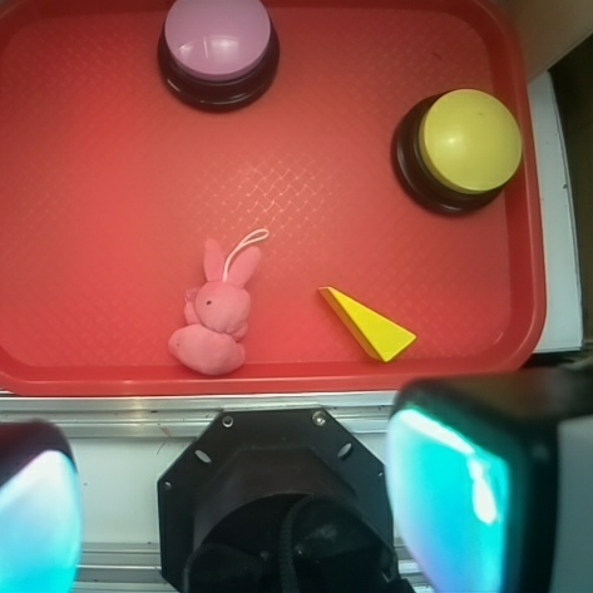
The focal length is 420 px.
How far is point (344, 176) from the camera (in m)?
0.295
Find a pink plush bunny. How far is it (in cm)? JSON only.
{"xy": [204, 345], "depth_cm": 25.6}
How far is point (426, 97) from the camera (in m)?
0.288
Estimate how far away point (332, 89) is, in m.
0.297
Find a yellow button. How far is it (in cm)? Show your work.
Position in the image: (470, 136)
Opposite edges: (433, 104), (508, 180)
Size in the image = sqrt((508 - 433)^2 + (180 - 104)^2) = 107 px
True size ≈ 7.2 cm
Depth = focal length * true size / size in the image = 420 * 7.2 / 107 = 28.3 cm
